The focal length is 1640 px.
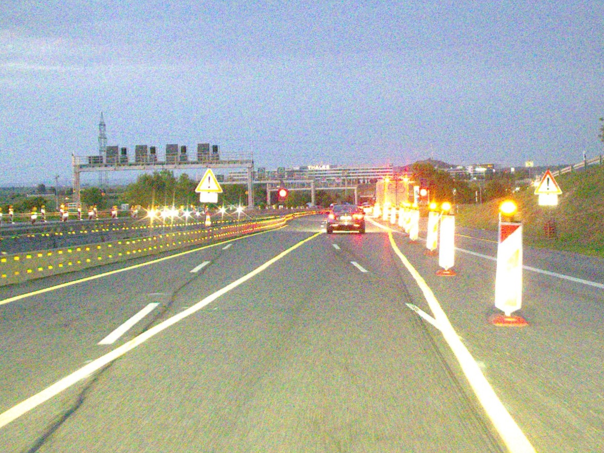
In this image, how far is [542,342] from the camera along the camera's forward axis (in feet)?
57.8

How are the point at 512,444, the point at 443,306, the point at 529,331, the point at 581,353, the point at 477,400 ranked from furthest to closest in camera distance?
1. the point at 443,306
2. the point at 529,331
3. the point at 581,353
4. the point at 477,400
5. the point at 512,444

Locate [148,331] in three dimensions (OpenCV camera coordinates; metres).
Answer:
(-1.76, 1.19, 18.75)

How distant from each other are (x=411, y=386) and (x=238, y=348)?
396 cm

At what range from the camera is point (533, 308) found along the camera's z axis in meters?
22.9

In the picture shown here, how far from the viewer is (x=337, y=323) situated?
65.4 ft

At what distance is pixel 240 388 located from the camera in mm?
13200

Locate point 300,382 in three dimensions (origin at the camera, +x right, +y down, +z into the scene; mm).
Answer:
(-15, 1285, 13611)

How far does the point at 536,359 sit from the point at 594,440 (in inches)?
205

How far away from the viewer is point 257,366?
15.0 metres

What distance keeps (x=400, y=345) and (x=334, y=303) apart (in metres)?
6.93

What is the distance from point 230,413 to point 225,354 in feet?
14.6

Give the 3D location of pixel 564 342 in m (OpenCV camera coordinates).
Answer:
(2.84, 1.24, 17.65)

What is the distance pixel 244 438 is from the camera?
34.1 ft

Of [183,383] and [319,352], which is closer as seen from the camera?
[183,383]

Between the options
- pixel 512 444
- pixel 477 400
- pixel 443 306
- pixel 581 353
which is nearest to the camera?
pixel 512 444

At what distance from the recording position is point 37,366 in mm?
14978

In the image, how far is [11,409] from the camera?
38.8 ft

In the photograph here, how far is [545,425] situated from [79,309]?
12162mm

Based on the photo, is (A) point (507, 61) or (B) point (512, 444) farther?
(A) point (507, 61)

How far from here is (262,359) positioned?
15.6 meters

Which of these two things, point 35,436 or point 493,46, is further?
point 493,46

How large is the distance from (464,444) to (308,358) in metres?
5.52
